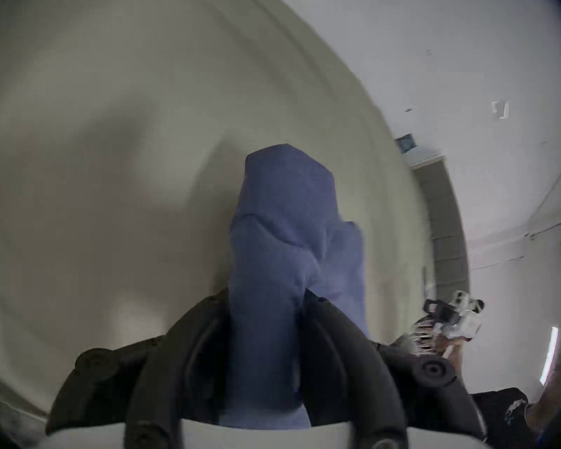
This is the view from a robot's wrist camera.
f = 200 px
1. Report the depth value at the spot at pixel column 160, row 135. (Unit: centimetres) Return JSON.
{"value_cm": 11.5}
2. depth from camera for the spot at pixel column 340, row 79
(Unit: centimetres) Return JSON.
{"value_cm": 50.1}
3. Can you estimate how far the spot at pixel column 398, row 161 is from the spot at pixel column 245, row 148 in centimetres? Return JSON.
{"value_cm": 90.8}
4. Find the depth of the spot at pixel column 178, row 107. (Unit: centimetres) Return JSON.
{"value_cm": 12.6}
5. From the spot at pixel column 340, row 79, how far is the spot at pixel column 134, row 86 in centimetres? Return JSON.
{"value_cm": 61.7}
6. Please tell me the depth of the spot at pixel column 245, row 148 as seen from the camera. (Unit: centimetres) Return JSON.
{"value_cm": 16.9}
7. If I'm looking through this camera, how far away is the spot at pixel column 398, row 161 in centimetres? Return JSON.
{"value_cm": 81.7}
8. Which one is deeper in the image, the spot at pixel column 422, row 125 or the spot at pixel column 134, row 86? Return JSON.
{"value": "spot at pixel column 422, row 125"}
